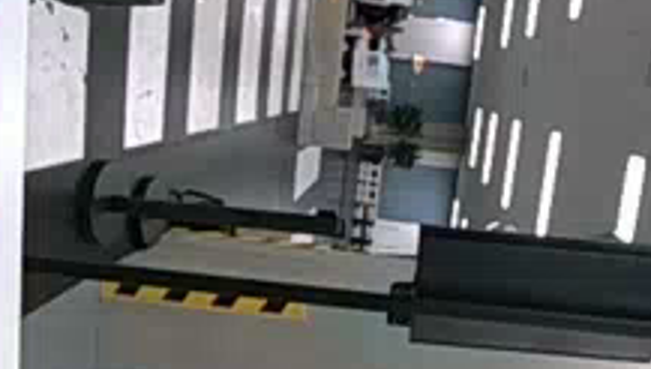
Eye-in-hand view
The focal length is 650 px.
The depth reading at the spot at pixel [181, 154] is 3.36 m.
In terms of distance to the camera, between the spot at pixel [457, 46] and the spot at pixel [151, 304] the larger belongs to the spot at pixel [457, 46].
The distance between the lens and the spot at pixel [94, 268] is 1.77 m.
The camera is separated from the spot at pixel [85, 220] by 2.43 m.
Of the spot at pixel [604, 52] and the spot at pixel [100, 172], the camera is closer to the spot at pixel [100, 172].
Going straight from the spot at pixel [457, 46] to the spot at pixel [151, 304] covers 9.36 m.
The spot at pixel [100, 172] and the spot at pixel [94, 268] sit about 0.75 m from each other.
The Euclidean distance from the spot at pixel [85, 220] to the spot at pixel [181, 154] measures 0.98 m.
